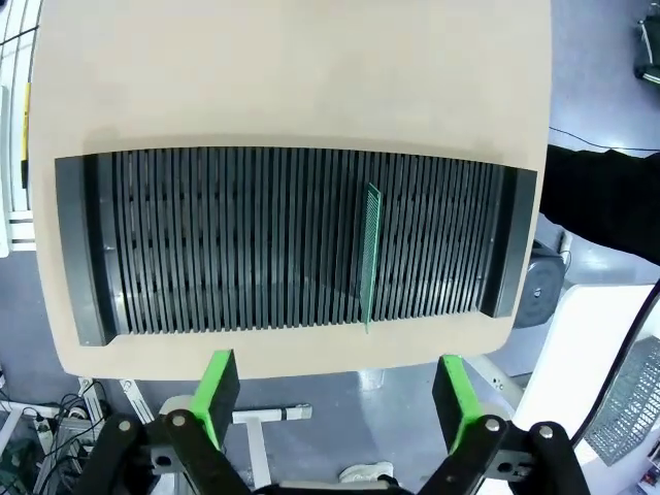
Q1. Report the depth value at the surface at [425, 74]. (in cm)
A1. About 35 centimeters

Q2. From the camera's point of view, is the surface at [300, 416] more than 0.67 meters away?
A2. Yes

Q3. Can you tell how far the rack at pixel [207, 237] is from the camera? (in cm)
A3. About 32 centimeters

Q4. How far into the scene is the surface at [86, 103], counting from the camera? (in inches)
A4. About 11 inches

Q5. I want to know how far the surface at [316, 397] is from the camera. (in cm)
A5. About 159 centimeters

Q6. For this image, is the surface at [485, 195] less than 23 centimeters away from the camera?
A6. No

